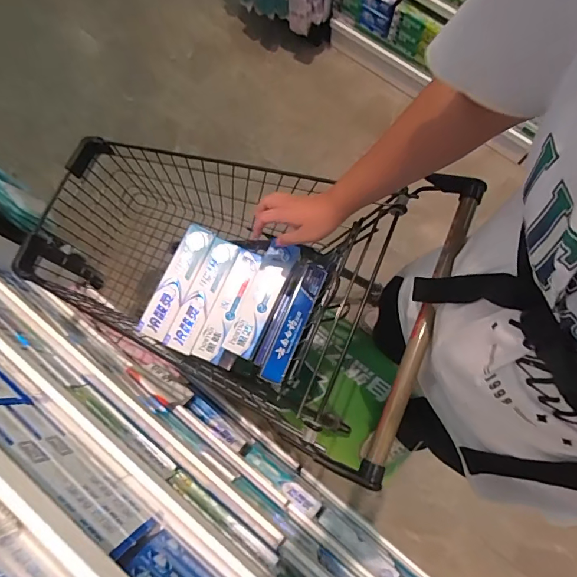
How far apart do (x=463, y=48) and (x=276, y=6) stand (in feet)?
4.550

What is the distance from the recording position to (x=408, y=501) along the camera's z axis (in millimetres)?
1282

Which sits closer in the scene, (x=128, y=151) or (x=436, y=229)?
(x=128, y=151)

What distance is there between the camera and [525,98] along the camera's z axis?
1.220 feet

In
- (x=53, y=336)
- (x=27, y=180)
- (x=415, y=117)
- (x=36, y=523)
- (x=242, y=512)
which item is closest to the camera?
(x=36, y=523)

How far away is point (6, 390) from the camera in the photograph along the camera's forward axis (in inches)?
21.02

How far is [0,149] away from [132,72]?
22.44 inches

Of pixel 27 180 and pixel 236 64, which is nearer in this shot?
pixel 27 180

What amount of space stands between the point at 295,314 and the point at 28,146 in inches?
51.97

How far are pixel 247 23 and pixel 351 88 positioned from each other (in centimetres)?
51.3

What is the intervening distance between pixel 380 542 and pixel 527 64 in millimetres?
1156

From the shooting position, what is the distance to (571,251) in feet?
0.901

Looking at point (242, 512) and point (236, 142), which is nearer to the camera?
point (242, 512)

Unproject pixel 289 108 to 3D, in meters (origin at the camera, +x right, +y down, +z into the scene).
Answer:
(0.003, -0.713, 1.646)

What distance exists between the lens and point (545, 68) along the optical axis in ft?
1.129

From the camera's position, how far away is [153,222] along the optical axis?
3.544 feet

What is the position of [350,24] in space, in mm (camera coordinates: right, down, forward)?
(228, -969, 1528)

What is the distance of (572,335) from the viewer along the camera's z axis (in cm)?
31.5

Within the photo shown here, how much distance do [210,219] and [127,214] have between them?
8.20 inches

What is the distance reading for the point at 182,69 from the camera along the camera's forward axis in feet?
5.439

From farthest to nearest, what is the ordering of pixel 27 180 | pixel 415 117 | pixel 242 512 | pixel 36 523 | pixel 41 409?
pixel 27 180, pixel 242 512, pixel 41 409, pixel 415 117, pixel 36 523

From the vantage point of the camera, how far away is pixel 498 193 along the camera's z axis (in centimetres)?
154.6

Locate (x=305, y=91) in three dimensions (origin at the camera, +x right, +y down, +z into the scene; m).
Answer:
(0.066, -0.778, 1.641)
